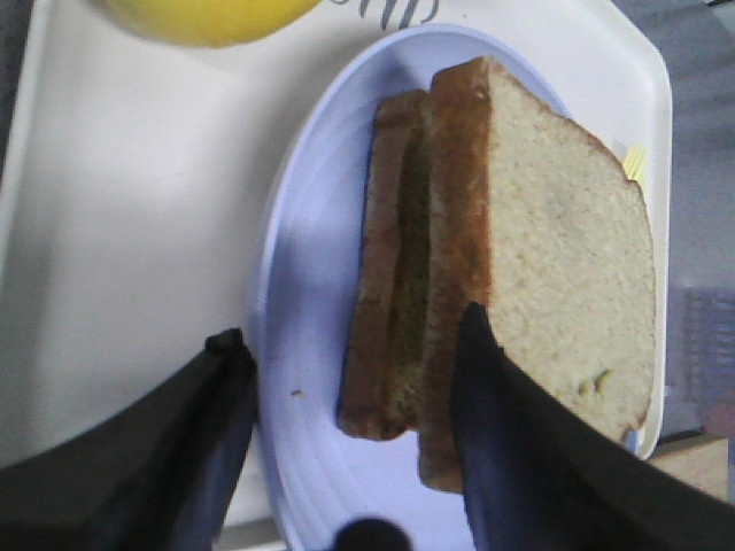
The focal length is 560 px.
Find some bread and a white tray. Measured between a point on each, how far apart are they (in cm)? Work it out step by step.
Bread: at (379, 402), depth ≈ 16.6 cm
White tray: at (146, 146), depth ≈ 16.2 cm
Offset in the image plane ≈ 10.0 cm
Depth offset = 16.6 - 16.2 = 0.4 cm
Total distance = √(offset in the image plane² + depth offset²) = √(10.0² + 0.4²) = 10.0 cm
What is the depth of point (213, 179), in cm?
17.6
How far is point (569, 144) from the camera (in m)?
0.200
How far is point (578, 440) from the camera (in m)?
0.080
